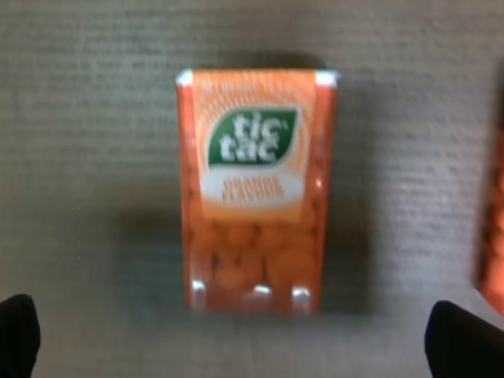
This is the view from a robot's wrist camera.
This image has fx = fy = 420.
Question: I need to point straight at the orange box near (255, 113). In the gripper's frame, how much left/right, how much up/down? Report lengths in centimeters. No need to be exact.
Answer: Right 1 centimetre / up 4 centimetres

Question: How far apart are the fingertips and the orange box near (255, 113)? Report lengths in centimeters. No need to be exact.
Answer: Roughly 5 centimetres

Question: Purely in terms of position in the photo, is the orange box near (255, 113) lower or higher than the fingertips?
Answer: Higher

